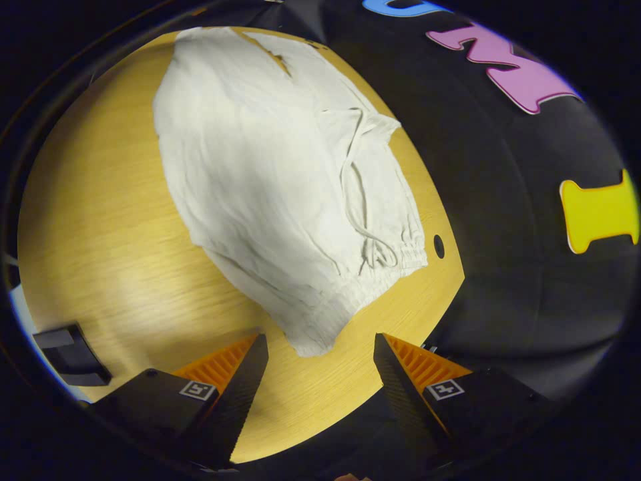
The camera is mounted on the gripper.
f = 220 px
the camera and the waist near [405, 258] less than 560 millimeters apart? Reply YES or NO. YES
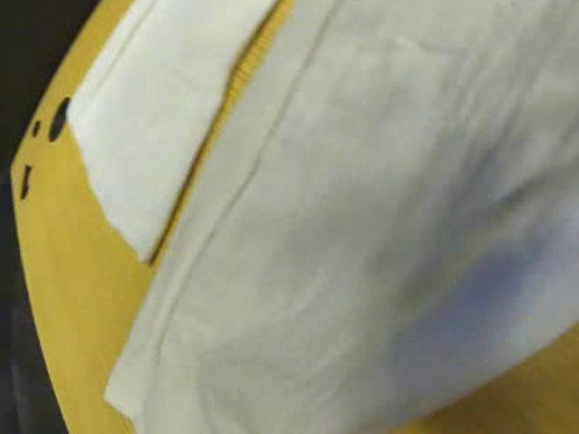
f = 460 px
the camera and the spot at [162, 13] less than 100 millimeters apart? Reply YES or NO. NO
